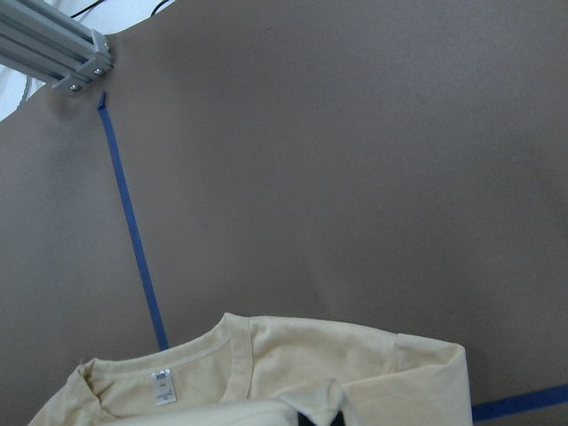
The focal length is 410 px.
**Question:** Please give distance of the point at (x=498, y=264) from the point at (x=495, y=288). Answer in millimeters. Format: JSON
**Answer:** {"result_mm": 16}

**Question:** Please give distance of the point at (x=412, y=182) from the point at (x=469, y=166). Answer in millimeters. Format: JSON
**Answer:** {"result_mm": 39}

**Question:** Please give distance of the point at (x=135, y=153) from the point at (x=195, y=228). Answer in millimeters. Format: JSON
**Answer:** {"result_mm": 101}

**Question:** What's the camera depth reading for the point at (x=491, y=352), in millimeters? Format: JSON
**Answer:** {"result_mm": 263}

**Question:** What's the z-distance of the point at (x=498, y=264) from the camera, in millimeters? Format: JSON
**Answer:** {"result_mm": 266}

